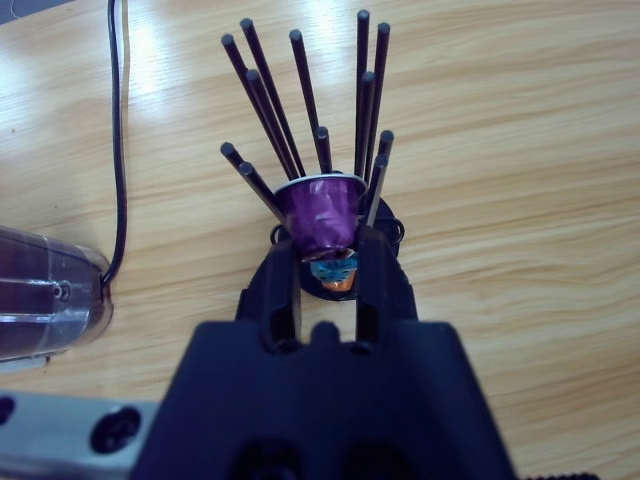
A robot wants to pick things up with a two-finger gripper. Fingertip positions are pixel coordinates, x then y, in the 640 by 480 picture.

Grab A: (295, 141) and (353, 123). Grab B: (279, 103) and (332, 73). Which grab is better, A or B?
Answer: B

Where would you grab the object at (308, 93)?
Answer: [[283, 102], [332, 83]]

